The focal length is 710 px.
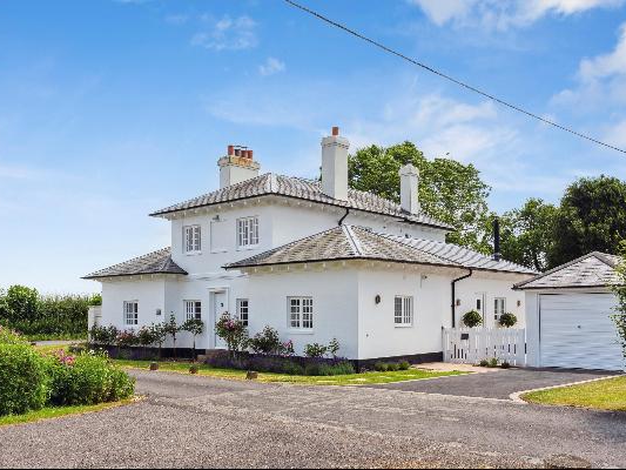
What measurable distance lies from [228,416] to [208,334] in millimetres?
16224

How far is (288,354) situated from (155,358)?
7.48 m

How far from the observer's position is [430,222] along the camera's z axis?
3414 centimetres

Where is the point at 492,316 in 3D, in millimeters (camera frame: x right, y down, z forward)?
(7689, 3493, 30317)

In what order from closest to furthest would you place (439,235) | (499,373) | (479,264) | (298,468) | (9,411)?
(298,468) < (9,411) < (499,373) < (479,264) < (439,235)

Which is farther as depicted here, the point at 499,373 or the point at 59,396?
the point at 499,373

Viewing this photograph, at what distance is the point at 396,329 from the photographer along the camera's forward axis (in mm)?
24350

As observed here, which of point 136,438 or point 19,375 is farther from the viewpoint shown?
point 19,375

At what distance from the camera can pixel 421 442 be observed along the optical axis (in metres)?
10.6

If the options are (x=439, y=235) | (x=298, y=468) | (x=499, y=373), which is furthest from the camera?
(x=439, y=235)

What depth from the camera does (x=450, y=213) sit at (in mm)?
52225

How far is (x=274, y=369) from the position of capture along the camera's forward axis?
23673 mm

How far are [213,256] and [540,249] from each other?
32750mm

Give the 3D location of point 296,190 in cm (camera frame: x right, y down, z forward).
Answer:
(-67, -178, 2854)

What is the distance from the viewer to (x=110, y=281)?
33.3m

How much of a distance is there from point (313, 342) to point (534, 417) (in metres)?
12.0

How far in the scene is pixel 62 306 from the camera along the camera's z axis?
150ft

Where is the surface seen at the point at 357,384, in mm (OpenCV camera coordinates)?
(1194, 4009, 18923)

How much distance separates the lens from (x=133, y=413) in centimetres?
1414

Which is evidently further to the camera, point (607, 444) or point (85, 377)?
point (85, 377)

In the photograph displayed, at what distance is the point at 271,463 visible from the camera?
9408mm

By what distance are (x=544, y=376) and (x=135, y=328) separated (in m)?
18.7

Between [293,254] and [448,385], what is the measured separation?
8.70 metres
